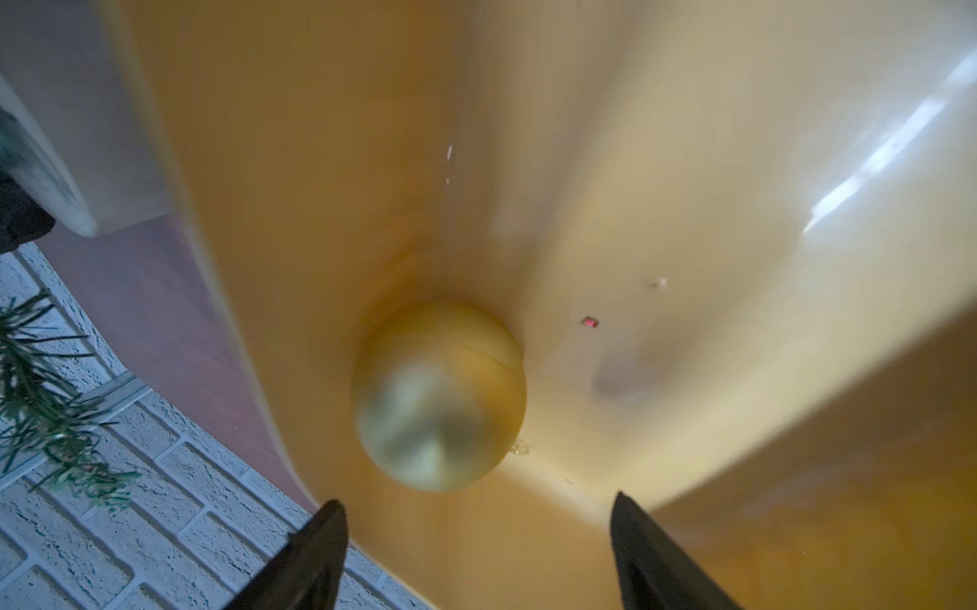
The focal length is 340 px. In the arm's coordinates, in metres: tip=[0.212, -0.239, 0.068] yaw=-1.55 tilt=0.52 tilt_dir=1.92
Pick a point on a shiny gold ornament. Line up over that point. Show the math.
Shiny gold ornament: at (439, 377)
Going straight down, the gripper lands at: (516, 437)
Offset right in the image ≈ -0.024 m
Offset up in the image ≈ 0.021 m
Image right, in the arm's axes = (cos(yaw), sin(yaw)) = (cos(-1.55), sin(-1.55)) = (0.021, -1.000)
Image up, in the arm's axes = (-sin(yaw), cos(yaw)) = (1.000, 0.021)
Move = offset right · image right + offset up · image up = -0.024 · (0.021, -1.000) + 0.021 · (1.000, 0.021) = (0.020, 0.024) m
New position = tip + move = (0.212, -0.239) + (0.020, 0.024) = (0.232, -0.215) m
Length of the move = √(0.020² + 0.024²) = 0.031 m
Lined up to begin with (within 0.02 m)? 0.031 ≥ 0.02, so no
